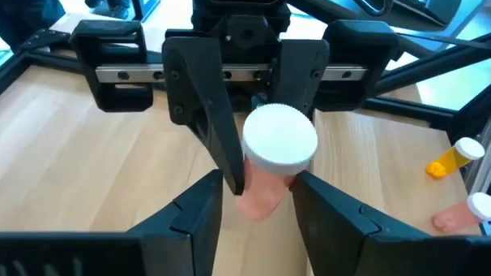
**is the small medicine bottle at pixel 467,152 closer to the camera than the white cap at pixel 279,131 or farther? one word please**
farther

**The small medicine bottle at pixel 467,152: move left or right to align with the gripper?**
left

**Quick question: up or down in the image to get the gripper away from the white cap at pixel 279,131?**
down

